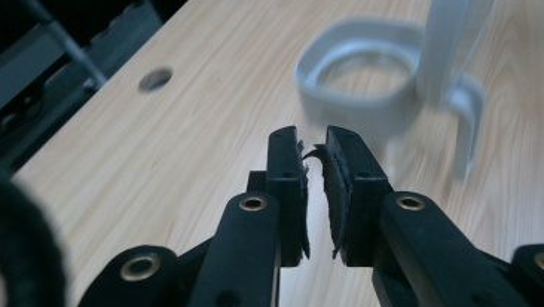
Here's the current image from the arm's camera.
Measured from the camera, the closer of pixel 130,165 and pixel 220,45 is pixel 130,165.
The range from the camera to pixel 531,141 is 23.9 cm.
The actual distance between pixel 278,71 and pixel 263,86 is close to 2.8 cm.
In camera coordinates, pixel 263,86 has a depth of 36.9 cm.
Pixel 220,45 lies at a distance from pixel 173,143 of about 17.2 cm.
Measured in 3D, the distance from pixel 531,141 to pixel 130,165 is 37.2 cm.
